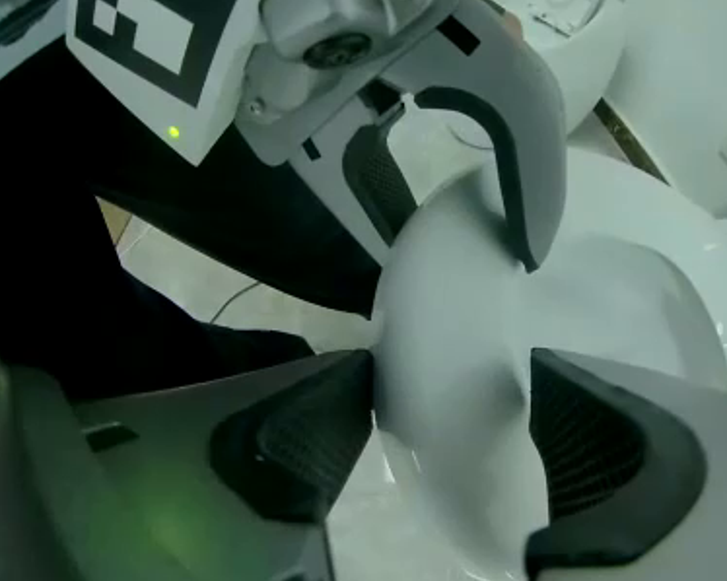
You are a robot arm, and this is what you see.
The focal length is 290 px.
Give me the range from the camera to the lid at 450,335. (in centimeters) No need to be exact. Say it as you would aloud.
ten centimetres
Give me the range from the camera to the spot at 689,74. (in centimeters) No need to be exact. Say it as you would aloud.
thirty-two centimetres
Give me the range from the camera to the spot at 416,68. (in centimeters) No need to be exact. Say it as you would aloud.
six centimetres
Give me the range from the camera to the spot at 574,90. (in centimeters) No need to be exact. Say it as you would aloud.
fifty-nine centimetres
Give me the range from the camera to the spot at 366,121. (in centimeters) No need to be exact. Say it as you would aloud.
eight centimetres
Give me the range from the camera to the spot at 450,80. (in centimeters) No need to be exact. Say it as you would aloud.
six centimetres
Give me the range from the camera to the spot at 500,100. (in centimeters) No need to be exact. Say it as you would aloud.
six centimetres
